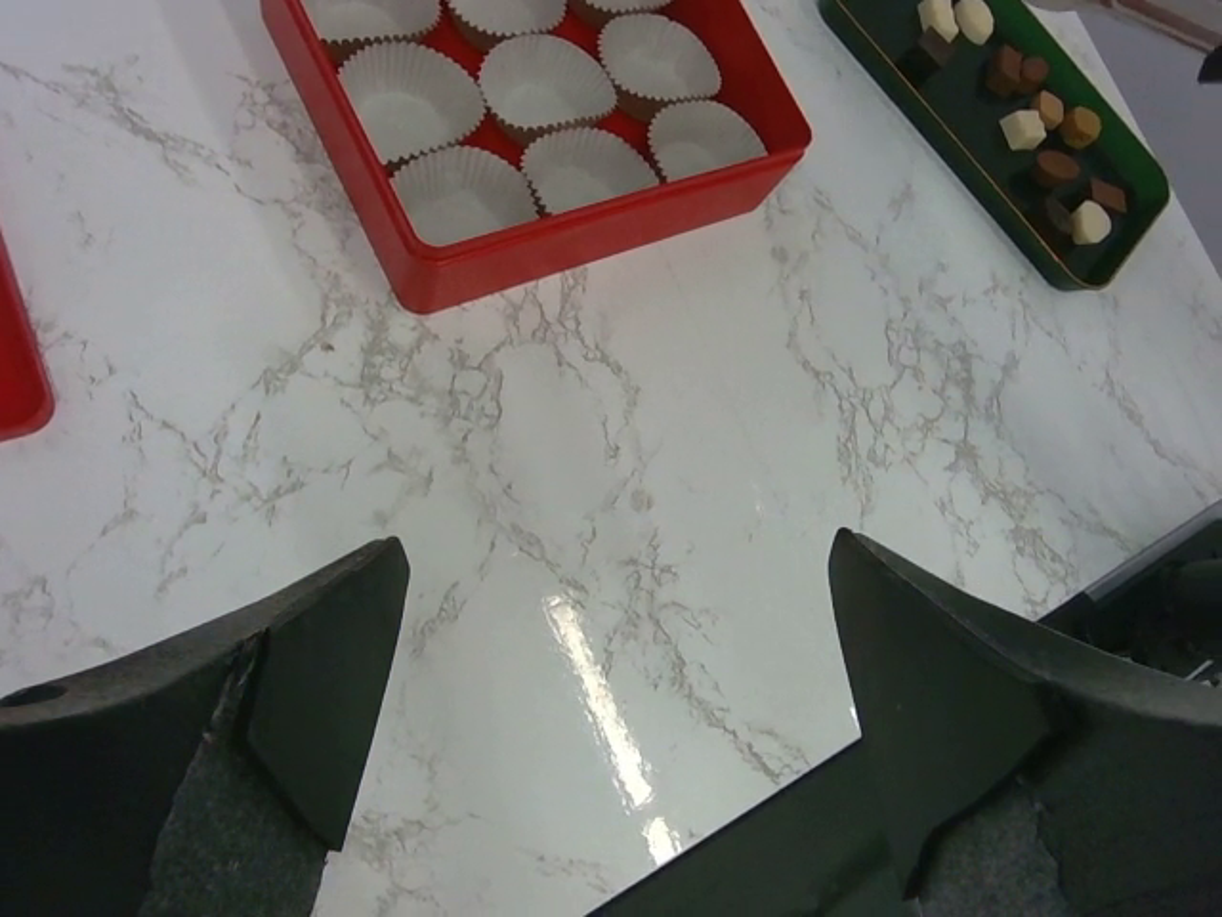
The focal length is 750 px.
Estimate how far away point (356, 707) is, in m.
0.122
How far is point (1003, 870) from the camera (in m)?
0.082
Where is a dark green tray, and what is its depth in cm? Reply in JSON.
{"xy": [951, 109], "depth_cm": 57.1}
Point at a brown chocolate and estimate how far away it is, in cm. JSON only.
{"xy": [1003, 77], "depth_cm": 58.2}
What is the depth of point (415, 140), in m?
0.401
